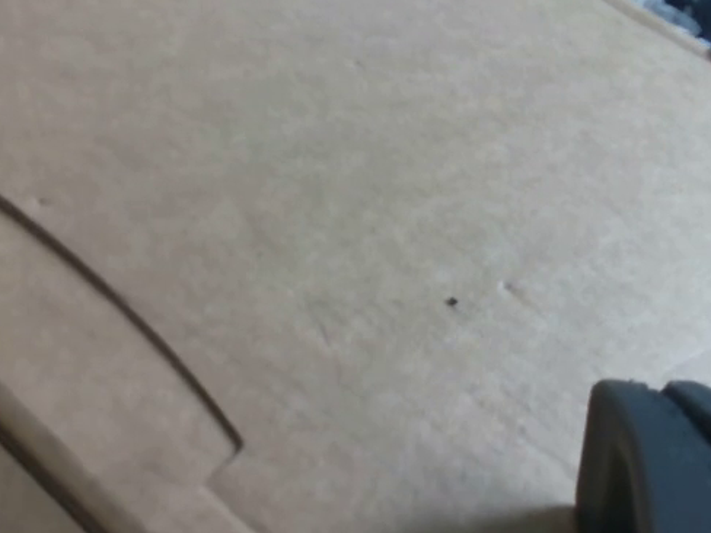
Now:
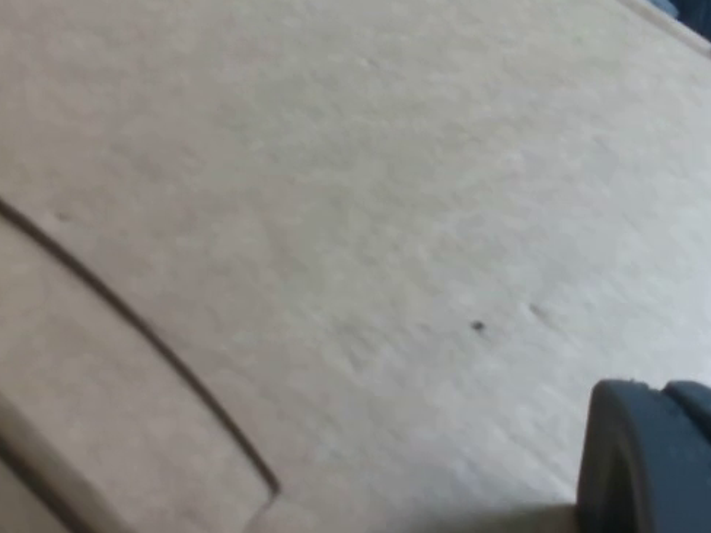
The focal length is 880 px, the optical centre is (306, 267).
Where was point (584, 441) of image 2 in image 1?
on the gripper
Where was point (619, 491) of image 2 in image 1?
on the gripper
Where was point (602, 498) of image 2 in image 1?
on the gripper
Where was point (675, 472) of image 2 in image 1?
on the gripper
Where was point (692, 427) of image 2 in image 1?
on the gripper
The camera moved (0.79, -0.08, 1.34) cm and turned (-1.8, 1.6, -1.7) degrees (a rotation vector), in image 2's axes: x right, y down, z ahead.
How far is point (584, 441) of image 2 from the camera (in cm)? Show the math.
In image 1: it moves with the camera, so can't triangulate
Depth: about 11.3 cm
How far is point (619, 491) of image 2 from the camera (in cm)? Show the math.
In image 1: it moves with the camera, so can't triangulate
Depth: about 9.3 cm
